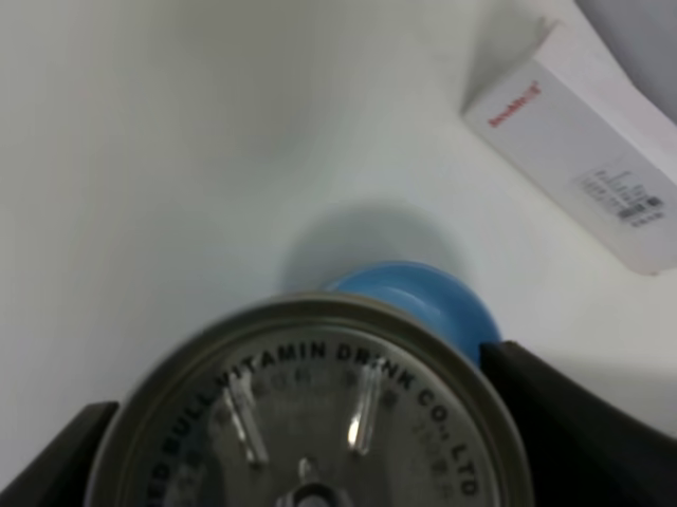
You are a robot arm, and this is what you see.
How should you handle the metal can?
Grip it gently around its sides and keep it upright so that it doesn't dent or spill.
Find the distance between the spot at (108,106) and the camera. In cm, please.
roughly 36.2 cm
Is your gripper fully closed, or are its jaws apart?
Jaws apart, around the can
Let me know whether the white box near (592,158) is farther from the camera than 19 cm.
yes
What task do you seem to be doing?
Picking up or moving a drink can
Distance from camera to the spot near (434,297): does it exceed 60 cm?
no
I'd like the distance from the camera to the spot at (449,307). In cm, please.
roughly 36.2 cm
